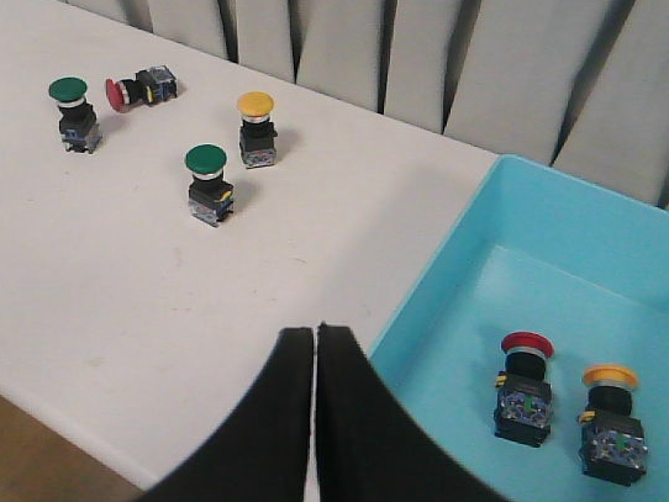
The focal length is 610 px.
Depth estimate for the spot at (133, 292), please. about 54.2 centimetres
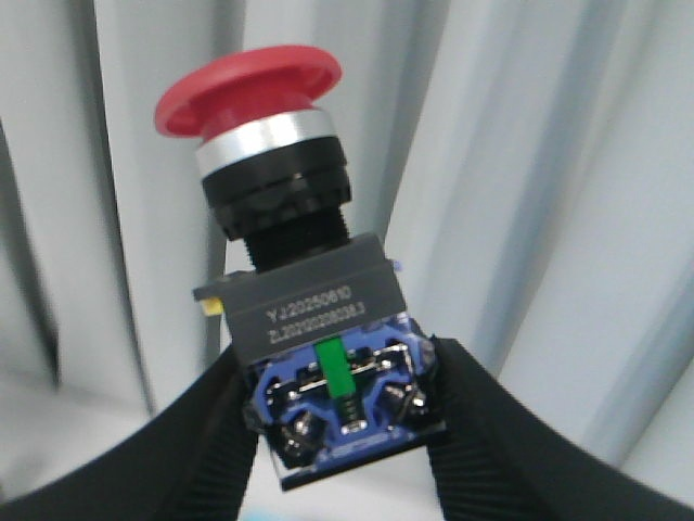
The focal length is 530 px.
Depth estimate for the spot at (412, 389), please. about 9.7 centimetres
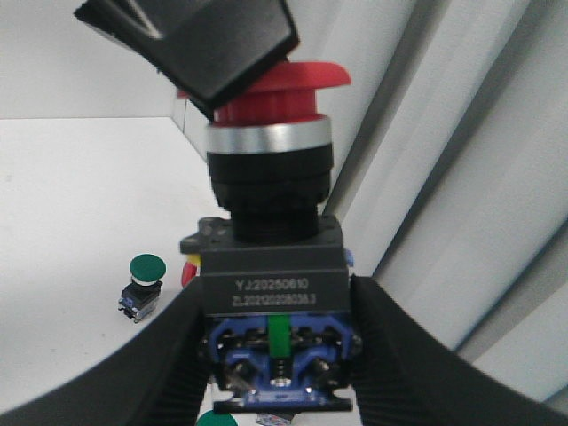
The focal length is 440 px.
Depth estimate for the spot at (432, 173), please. about 46.2 centimetres
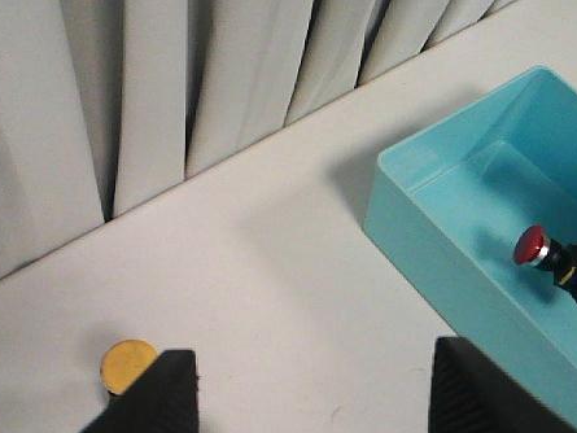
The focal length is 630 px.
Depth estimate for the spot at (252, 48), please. about 49.3 centimetres
